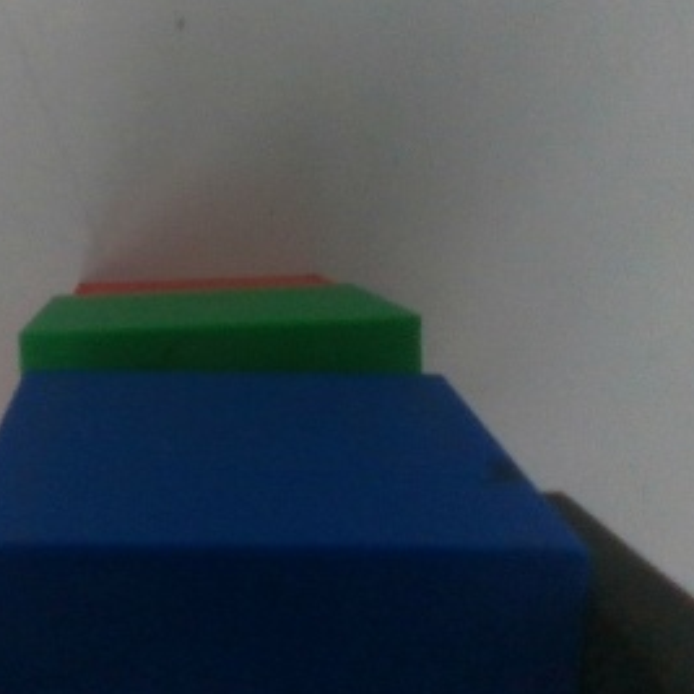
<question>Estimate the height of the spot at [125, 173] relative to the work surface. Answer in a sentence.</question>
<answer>Its height is 0.000 metres.</answer>
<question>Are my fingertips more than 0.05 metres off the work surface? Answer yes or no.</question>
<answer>yes</answer>
